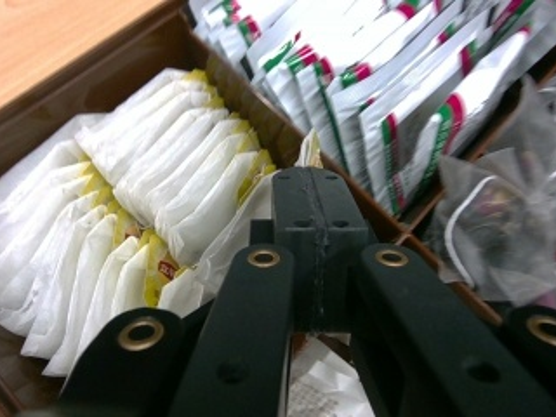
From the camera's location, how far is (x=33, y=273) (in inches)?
5.26

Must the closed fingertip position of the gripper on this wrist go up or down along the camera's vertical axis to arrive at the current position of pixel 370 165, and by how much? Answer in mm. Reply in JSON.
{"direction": "up", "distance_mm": 20}

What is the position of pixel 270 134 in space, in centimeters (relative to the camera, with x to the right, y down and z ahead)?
(-0.3, -3.2, 16.2)

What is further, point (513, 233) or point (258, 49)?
point (258, 49)

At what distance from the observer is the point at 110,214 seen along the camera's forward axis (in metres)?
0.15

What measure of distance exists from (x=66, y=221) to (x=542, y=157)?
0.18 metres

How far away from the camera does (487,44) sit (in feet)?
0.54

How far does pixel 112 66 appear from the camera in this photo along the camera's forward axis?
0.481 feet

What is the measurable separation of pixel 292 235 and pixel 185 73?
0.11m

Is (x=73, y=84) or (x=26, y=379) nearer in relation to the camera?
(x=26, y=379)

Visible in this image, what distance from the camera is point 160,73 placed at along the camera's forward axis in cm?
16.0

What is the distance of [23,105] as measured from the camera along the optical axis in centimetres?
13.1

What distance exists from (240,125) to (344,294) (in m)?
0.10

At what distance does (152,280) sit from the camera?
0.470 feet

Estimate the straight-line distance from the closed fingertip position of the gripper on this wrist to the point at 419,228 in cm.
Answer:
5.8

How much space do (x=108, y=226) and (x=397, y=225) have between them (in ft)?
0.36

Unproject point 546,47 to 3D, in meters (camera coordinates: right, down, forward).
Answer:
(0.116, -0.069, 0.162)

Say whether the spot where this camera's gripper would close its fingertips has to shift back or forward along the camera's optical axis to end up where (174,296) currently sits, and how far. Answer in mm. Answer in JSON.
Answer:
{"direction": "forward", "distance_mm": 27}

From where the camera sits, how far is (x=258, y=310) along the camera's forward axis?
64 mm

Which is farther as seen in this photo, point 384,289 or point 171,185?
point 171,185

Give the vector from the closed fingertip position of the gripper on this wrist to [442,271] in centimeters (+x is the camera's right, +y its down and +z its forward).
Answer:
(4.7, 2.0, 1.9)

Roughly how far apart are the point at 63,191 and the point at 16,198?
0.052ft

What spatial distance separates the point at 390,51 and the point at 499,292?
9.8 centimetres

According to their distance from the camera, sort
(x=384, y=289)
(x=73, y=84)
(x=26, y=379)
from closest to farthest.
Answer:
(x=384, y=289)
(x=26, y=379)
(x=73, y=84)

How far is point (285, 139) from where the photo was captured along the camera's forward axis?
0.16 metres

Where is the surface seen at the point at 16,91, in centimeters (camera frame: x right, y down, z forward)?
(-13.9, -6.3, 19.9)

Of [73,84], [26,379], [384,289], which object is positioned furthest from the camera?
[73,84]
